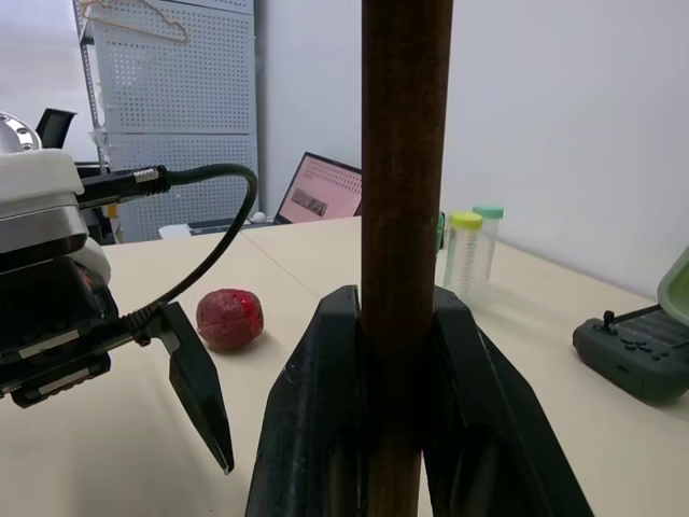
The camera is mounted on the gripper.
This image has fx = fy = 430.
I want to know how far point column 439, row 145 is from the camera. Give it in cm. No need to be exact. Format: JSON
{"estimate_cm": 6}
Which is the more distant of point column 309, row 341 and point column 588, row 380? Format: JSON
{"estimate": "point column 588, row 380"}
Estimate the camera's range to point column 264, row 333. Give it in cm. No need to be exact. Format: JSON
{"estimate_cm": 40}
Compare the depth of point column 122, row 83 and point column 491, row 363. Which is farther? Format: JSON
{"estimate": "point column 122, row 83"}
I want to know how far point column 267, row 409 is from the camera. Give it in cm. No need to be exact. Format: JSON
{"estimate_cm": 6}
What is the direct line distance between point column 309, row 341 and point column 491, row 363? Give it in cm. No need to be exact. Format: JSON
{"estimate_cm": 3}
